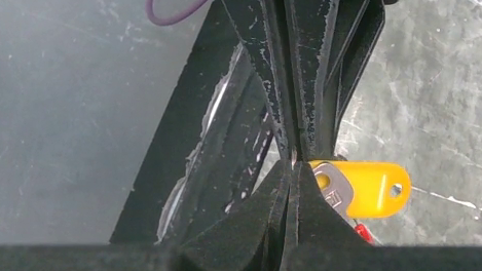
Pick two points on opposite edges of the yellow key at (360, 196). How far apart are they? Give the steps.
True size: about 2.2 cm
Edges: (360, 161), (360, 219)
Apparent size = 219 - 161 = 58 px
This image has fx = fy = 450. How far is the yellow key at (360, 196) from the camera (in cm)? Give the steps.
Distance = focal length * true size / apparent size = 450 * 2.2 / 58 = 17.1 cm
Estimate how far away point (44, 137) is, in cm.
49.1
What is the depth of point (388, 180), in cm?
17.0
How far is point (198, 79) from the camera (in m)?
0.462
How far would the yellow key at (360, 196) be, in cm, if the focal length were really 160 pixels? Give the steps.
Distance = focal length * true size / apparent size = 160 * 2.2 / 58 = 6.1 cm
